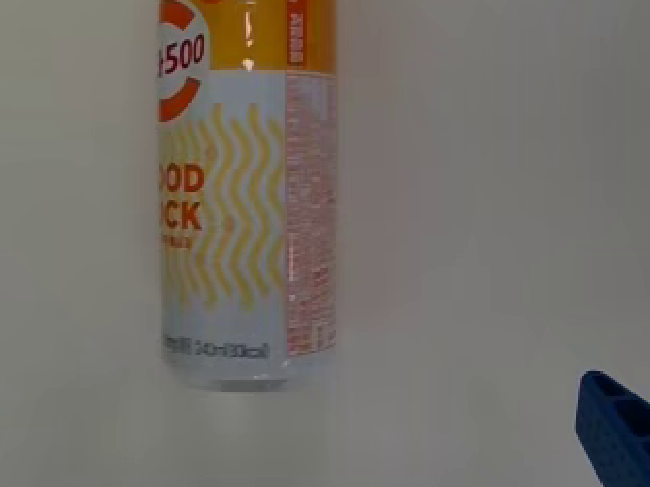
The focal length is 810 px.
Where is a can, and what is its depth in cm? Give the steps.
Pixel: (252, 151)
Edges: (157, 147), (337, 147)
Size in pixels = 337 - 157 = 180 px
Real size ~ 5.1 cm
Distance from the camera = focal length * real size / size in pixels = 810 * 5.1 / 180 = 22.9 cm
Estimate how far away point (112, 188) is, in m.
0.28
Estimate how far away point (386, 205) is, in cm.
25.9
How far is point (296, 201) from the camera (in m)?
0.22
